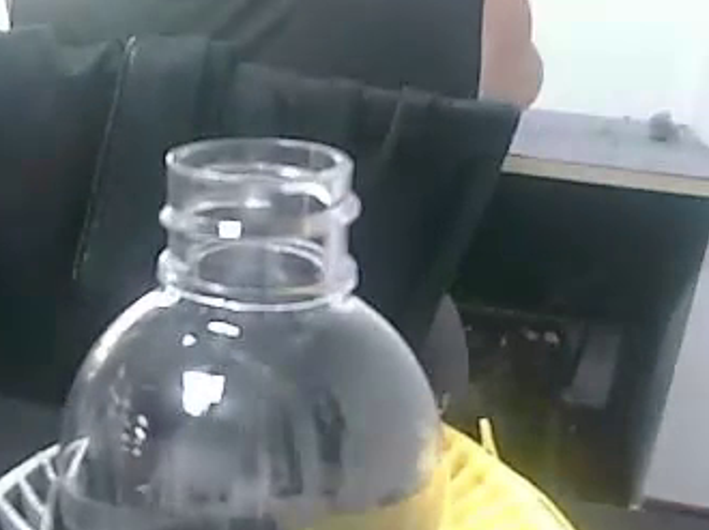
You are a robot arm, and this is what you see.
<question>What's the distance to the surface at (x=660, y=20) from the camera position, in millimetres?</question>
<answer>1640</answer>
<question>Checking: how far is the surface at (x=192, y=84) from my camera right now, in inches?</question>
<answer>24.3</answer>
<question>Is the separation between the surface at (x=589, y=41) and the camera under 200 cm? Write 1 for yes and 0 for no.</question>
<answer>1</answer>
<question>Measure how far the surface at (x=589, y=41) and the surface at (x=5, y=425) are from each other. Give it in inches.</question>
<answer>54.7</answer>
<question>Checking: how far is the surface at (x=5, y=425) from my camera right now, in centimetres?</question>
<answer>47.4</answer>
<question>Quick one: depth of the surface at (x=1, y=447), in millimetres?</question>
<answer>453</answer>
